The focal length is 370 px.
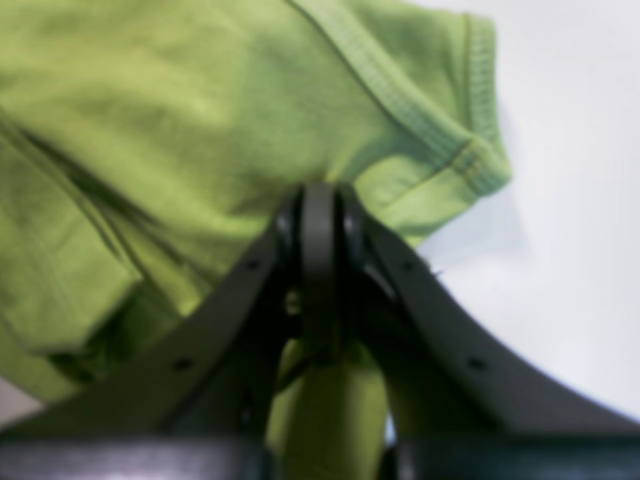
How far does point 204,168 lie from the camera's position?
116mm

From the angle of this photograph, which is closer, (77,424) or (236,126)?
(77,424)

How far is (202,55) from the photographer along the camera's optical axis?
115mm

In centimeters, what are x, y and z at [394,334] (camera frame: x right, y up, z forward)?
(1.6, -2.0, 7.8)

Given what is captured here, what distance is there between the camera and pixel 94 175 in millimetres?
121

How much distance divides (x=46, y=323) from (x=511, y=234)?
153 mm

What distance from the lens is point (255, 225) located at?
11.7 centimetres

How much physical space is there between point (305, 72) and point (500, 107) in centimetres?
6.2

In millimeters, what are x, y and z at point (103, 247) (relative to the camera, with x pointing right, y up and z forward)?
(-71, -2, 122)

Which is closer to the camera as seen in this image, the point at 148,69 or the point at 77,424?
the point at 77,424

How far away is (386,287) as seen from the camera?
80 millimetres

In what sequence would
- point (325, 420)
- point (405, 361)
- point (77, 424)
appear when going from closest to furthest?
point (77, 424) → point (405, 361) → point (325, 420)

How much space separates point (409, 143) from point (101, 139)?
98mm

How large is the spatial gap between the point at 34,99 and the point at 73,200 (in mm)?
36

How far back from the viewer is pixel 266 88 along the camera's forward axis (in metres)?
0.11

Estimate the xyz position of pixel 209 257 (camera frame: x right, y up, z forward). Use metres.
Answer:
(-0.035, -0.005, 0.116)

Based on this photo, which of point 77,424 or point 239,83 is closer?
point 77,424

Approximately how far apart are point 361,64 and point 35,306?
130 millimetres

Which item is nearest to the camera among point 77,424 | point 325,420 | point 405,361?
point 77,424

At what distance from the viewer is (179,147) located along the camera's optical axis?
4.58 inches

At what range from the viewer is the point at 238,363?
0.07 metres

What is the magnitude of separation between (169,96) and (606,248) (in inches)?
5.65

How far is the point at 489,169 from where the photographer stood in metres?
0.10
